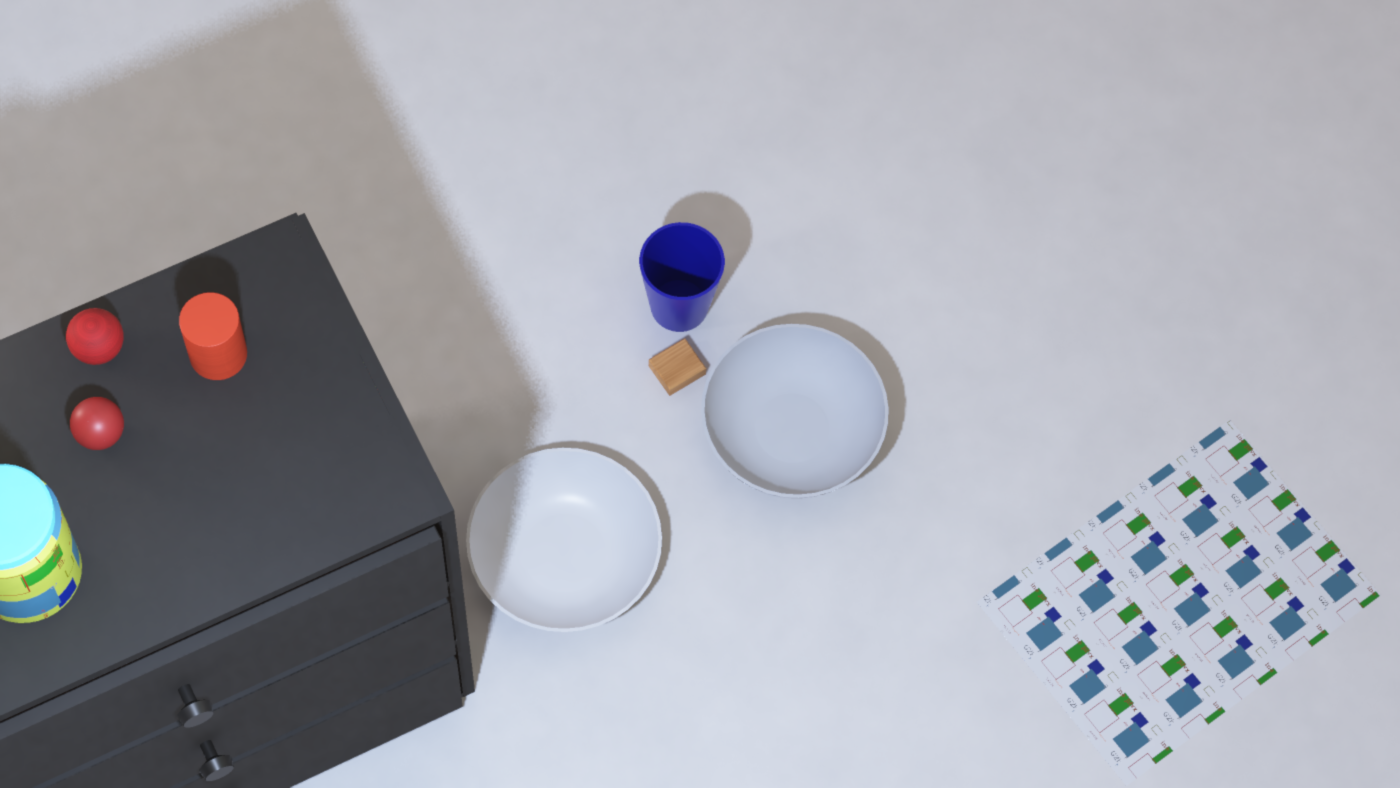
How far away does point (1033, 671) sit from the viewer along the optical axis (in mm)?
2916

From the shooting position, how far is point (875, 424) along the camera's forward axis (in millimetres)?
2968

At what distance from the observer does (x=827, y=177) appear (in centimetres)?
309.4

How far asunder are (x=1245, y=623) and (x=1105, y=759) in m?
0.182

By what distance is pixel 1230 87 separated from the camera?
3.143 metres

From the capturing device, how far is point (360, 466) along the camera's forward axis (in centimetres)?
247.9

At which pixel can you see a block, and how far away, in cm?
[677,367], 299.7 cm

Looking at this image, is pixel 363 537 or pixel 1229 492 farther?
pixel 1229 492

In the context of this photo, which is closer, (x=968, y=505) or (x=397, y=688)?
(x=397, y=688)

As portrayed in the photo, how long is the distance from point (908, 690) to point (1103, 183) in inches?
21.10

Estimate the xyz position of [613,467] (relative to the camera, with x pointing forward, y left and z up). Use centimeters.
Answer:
(293.7, 7.7, -6.5)

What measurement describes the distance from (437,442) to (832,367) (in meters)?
0.365

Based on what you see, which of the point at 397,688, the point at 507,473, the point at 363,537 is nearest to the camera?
the point at 363,537

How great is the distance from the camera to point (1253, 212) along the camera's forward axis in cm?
309.4

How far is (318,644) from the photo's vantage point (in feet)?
8.374

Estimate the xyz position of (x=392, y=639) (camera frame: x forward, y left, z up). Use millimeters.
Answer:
(2626, 245, -196)

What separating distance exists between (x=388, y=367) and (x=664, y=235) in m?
0.281

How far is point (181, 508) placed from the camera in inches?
96.94

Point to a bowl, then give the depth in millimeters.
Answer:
[564, 539], 2946 millimeters
